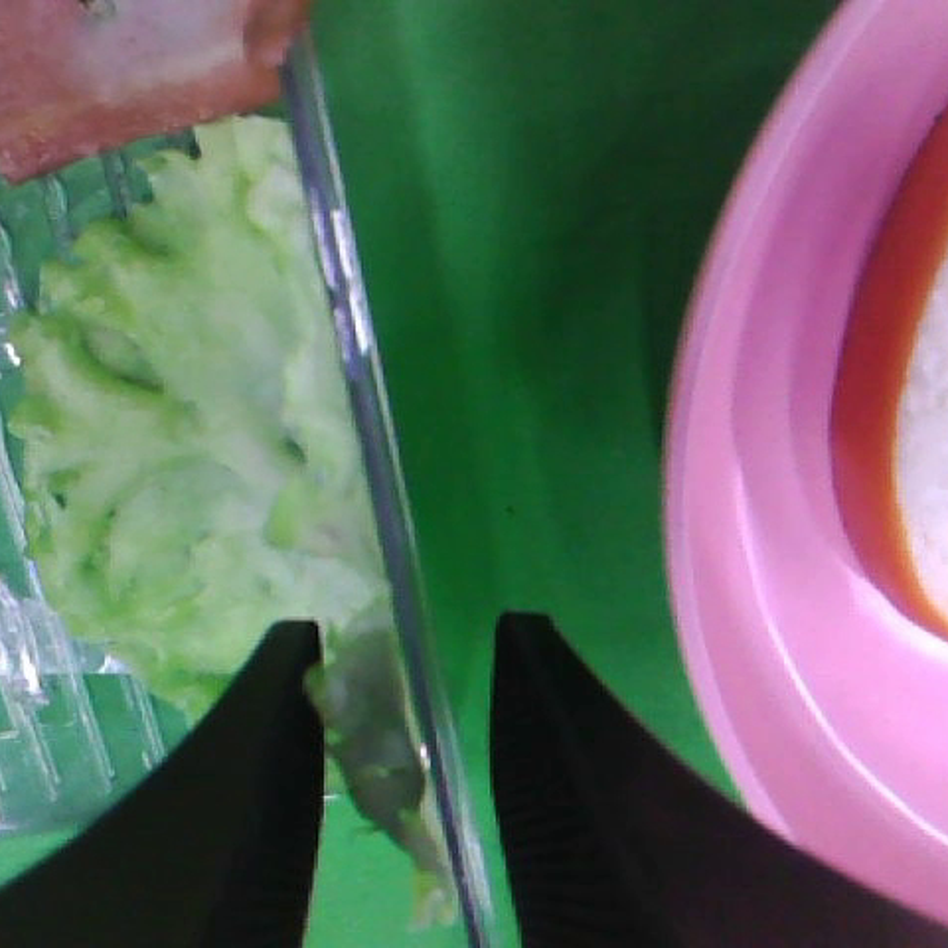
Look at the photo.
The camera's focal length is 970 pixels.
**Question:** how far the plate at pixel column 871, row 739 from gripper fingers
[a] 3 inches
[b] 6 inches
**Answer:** a

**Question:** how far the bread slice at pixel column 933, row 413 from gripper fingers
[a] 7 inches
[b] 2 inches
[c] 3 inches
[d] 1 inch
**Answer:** c

